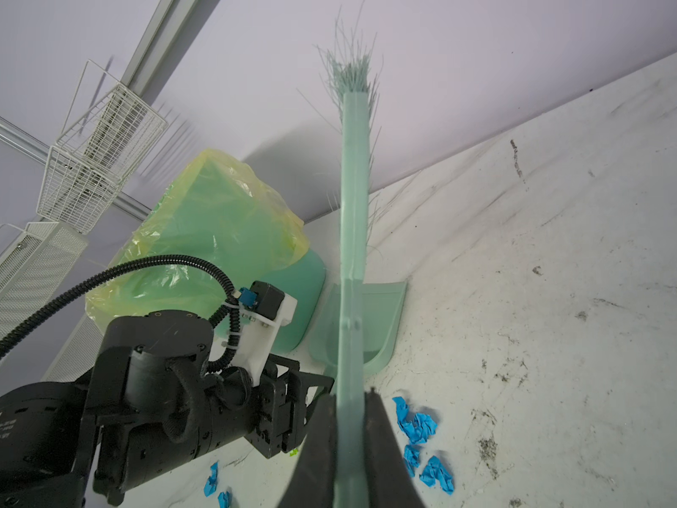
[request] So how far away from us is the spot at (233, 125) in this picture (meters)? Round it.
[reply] 0.53 m
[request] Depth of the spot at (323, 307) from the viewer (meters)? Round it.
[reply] 0.49 m
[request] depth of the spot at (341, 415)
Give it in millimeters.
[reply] 82 mm
